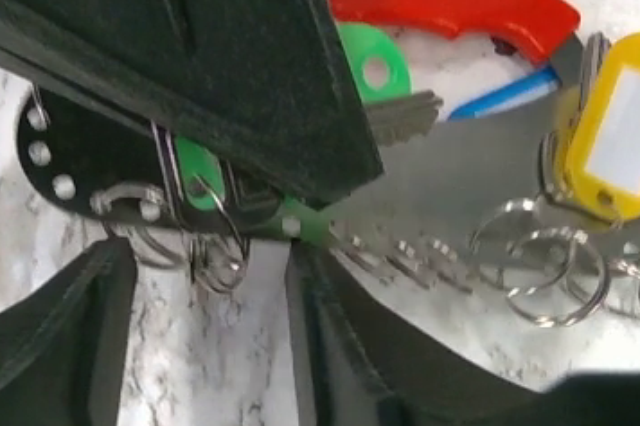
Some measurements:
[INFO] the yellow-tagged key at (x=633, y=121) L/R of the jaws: right
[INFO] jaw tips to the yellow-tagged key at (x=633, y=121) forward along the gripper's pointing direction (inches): 1.2
